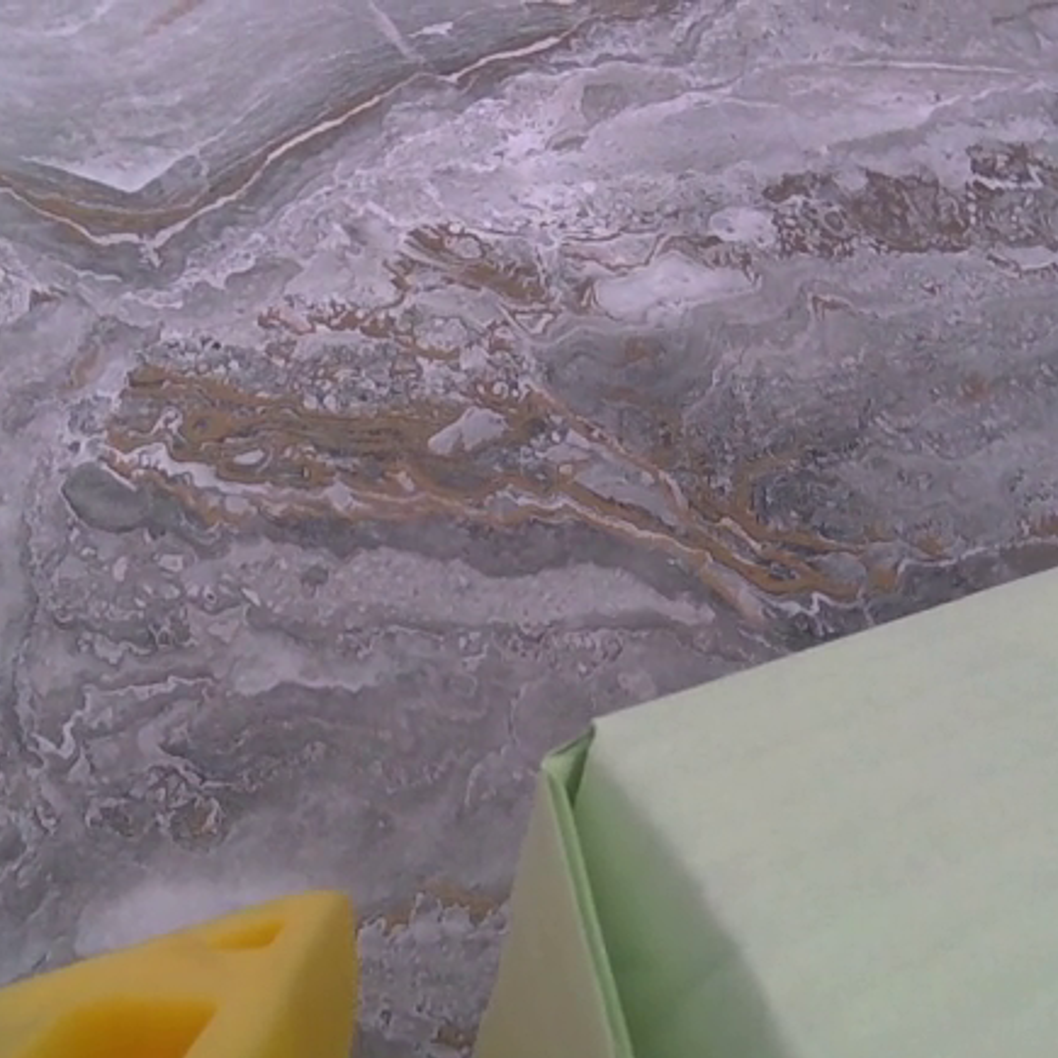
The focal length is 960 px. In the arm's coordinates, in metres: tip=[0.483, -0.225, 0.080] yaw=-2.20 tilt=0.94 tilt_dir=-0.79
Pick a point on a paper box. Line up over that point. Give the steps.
Paper box: at (781, 901)
Going straight down, the gripper lands at: (524, 944)
Gap right in the picture ≈ 0.011 m
Gap up in the picture ≈ 0.000 m
Picture right, in the arm's axes = (cos(yaw), sin(yaw)) = (cos(-2.20), sin(-2.20)) = (-0.589, -0.808)
Picture up, in the arm's axes = (-sin(yaw), cos(yaw)) = (0.808, -0.589)
Move = gap right · picture right + gap up · picture up = 0.011 · (-0.589, -0.808) + 0.000 · (0.808, -0.589) = (-0.006, -0.009) m
Target = tip + move = (0.483, -0.225) + (-0.006, -0.009) = (0.477, -0.234) m
Distance to move = √((-0.006)² + (-0.009)²) = 0.011 m
Lined up before moving (within 0.02 m)? 0.011 < 0.02, so yes
